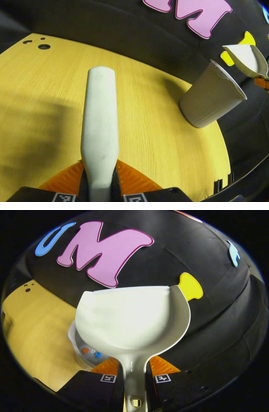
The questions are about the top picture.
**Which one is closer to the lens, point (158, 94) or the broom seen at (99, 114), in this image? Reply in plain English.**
Between point (158, 94) and the broom seen at (99, 114), the one that comes first in depth is the broom seen at (99, 114).

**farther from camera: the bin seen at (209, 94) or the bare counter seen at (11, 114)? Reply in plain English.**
Of the bin seen at (209, 94) and the bare counter seen at (11, 114), the one sitting further away is the bin.

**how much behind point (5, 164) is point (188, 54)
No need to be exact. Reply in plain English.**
The additional distance from the camera to point (188, 54), beyond point (5, 164), is 46 cm.

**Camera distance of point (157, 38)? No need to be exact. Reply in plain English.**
From the lens, point (157, 38) is about 50 cm away.

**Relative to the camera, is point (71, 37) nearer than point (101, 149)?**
no

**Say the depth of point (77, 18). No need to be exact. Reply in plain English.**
The camera's distance to point (77, 18) comes out to 39 cm.

